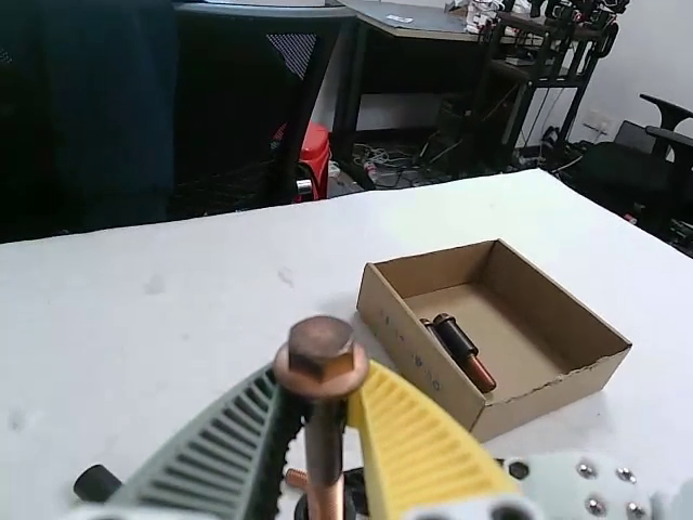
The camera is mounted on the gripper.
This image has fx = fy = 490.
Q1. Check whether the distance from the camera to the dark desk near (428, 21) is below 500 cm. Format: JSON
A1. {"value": true}

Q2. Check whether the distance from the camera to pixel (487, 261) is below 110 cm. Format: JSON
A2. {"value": true}

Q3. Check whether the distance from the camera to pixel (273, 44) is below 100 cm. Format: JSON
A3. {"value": true}

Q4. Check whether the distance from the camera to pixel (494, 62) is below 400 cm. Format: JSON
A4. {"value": true}

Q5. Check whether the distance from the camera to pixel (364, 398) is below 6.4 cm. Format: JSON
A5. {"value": false}

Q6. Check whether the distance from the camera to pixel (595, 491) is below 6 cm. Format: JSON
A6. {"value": false}

